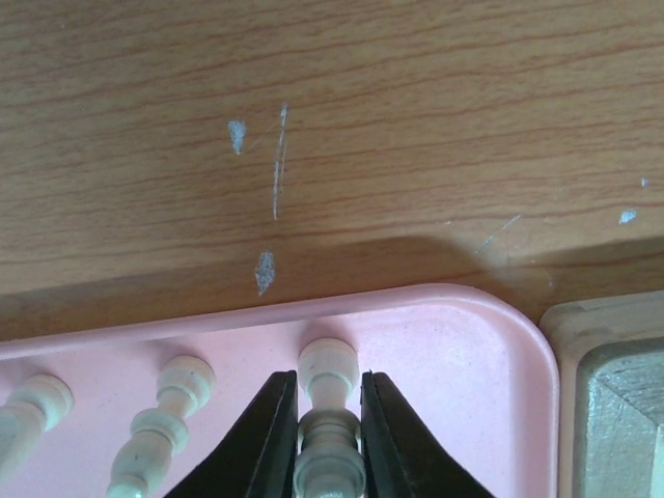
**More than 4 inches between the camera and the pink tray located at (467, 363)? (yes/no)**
yes

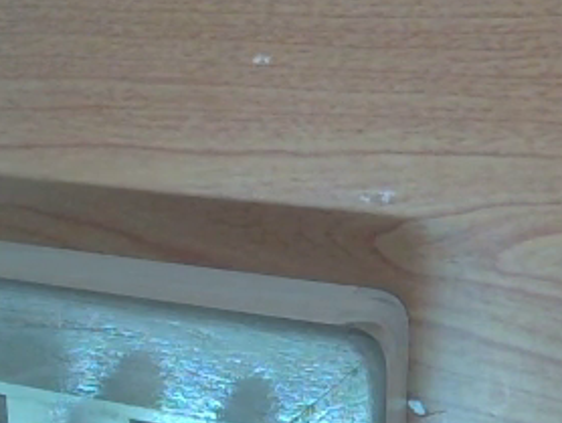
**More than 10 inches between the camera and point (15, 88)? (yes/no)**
no

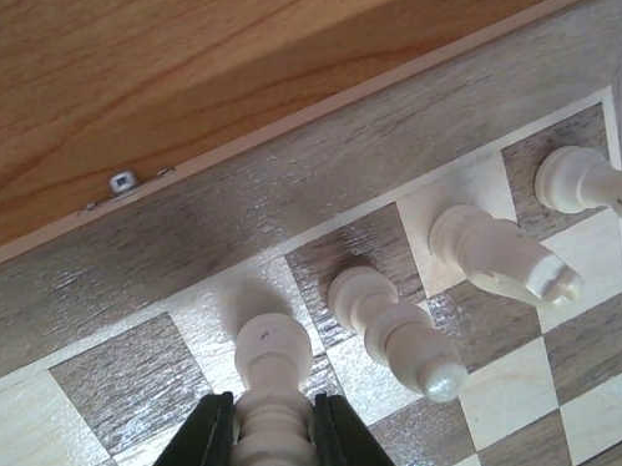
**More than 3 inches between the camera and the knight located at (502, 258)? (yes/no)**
yes

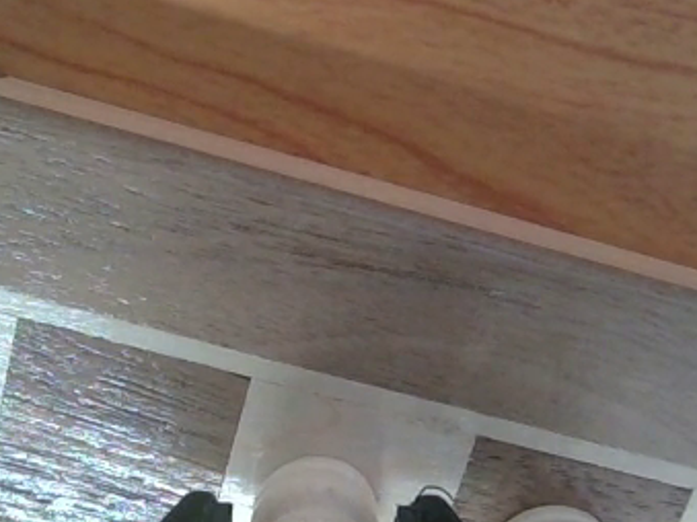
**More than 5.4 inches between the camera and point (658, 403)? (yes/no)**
no

